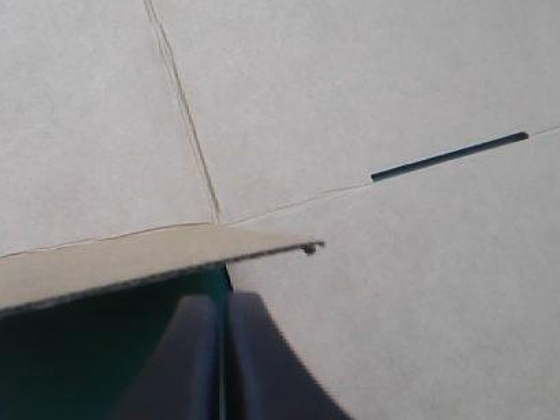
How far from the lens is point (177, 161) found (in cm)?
24.9

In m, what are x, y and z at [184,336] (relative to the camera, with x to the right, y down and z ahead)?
(-0.014, 0.018, 0.099)

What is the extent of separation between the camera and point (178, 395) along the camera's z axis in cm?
8.4

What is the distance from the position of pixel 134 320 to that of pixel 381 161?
0.342ft

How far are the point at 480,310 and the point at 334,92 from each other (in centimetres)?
9.3

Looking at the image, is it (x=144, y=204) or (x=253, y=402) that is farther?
(x=144, y=204)

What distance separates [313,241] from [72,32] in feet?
0.426

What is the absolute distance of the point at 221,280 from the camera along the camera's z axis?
0.767ft

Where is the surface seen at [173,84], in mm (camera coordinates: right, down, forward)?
(-41, -49, 260)

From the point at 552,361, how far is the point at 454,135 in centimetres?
8.2

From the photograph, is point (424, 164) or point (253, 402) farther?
point (424, 164)

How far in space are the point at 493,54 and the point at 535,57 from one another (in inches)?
0.62

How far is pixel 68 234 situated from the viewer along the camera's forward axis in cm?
23.6

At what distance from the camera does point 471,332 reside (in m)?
0.232

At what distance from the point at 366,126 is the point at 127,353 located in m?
0.118

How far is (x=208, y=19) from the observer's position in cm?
27.1

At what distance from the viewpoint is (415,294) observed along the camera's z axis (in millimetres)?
235

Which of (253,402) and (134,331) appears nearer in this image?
(253,402)

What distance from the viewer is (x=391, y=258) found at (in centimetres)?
23.9

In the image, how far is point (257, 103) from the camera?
0.259 meters

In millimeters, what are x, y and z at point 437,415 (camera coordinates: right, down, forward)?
(48, 63, 222)
